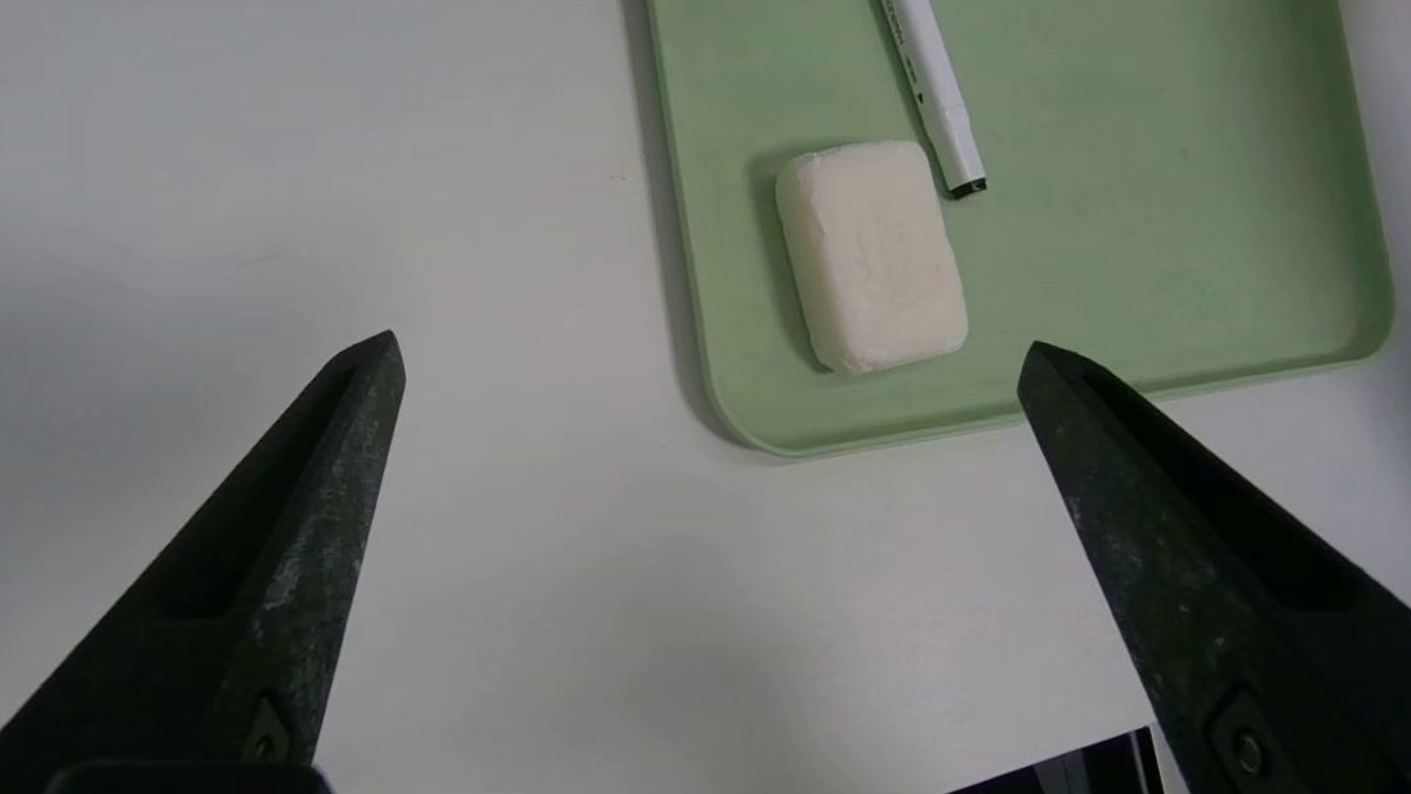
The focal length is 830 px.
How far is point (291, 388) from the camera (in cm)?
27.3
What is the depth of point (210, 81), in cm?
27.6
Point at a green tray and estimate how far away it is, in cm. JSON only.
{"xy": [1170, 242], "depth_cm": 39.1}
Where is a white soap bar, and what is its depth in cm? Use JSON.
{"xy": [873, 259], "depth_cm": 31.0}
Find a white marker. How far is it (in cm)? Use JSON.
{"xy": [952, 139], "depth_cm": 34.4}
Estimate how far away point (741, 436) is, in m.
0.307
